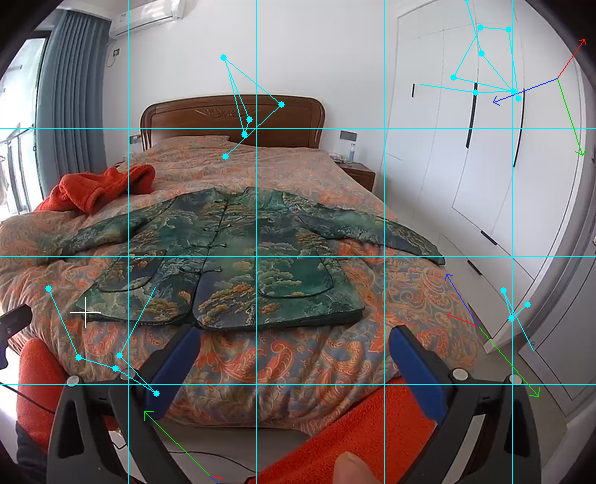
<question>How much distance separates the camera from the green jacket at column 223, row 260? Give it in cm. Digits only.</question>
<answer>43.7</answer>
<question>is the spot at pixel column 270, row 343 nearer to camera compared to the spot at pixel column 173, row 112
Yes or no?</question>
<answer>Yes</answer>
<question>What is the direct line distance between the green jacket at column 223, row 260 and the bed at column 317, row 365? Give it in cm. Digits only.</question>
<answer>26.5</answer>
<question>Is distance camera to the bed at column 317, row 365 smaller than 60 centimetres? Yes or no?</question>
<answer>Yes</answer>
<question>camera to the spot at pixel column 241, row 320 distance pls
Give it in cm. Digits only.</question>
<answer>32.4</answer>
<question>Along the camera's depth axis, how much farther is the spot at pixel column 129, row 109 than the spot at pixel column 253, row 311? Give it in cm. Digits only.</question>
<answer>119.0</answer>
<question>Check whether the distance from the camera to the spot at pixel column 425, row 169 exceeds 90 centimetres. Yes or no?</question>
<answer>Yes</answer>
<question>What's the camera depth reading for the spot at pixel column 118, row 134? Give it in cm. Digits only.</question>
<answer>165.5</answer>
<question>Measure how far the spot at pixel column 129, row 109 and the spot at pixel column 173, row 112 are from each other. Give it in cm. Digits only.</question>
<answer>60.8</answer>
